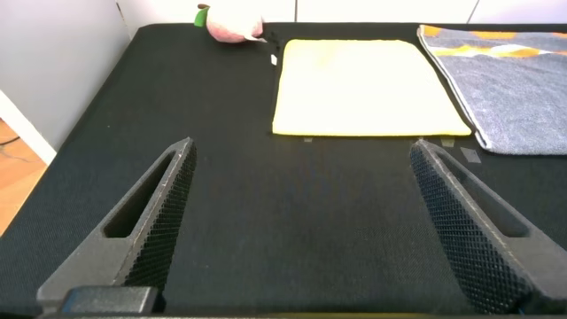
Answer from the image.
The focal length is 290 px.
Taking depth into account, the yellow towel at pixel (363, 80) and the spot at (524, 226) are 463 mm apart.
As far as I can tell, the spot at (386, 147) is 407 mm from the camera.
The image puts the yellow towel at pixel (363, 80) at a depth of 503 mm.
The depth of the spot at (66, 118) is 450 mm.
Of the spot at (327, 150) and the spot at (524, 226), nearest the camera position is the spot at (524, 226).
Measured from the camera, the spot at (309, 39) is 601 mm away.
Seen from the camera, the spot at (159, 270) lies at a depth of 84 mm.
The estimated distance from the spot at (309, 39) to the spot at (386, 147) is 317 mm.
